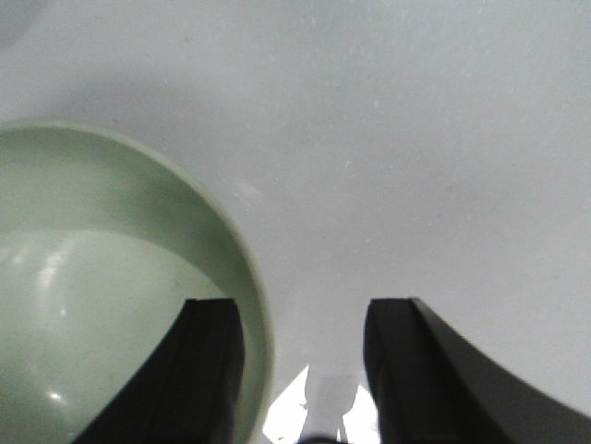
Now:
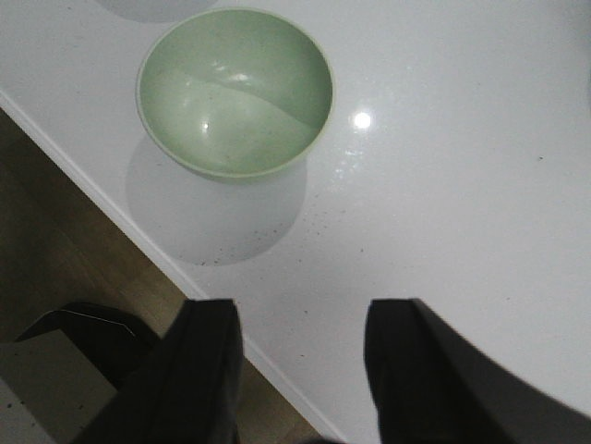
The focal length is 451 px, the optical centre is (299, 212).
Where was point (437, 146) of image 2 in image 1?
[539, 322]
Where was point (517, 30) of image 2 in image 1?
out of view
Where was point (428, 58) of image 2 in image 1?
[524, 95]
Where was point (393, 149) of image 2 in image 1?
hidden
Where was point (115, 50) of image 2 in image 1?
out of view
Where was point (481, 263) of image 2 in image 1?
out of view
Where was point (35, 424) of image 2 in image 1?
out of view
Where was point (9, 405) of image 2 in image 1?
out of view
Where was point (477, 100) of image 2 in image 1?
out of view
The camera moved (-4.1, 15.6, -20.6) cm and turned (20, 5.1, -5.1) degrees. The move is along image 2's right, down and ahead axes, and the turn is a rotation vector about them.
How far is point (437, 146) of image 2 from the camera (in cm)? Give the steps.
Match in image 1: (539, 322)
Lens distortion: small
Without the rotation = (539, 322) rotated by (-20, -5.1, 5.1) degrees = (506, 526)
Shift in y = 526 - 146 = 380 px
Pixels from centre = 526 - 212 = 314 px
Depth = (focal length * move down - pixels from centre * move ahead) / shift = (451 * 15.6 - 314 * (-20.6)) / 380 = (7035.6 - (-6468.4)) / 380 = 13504 / 380 = 35.5 cm
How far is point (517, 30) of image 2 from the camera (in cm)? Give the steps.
Match in image 1: out of view, so can't triangulate
Depth ≈ 39.9 cm
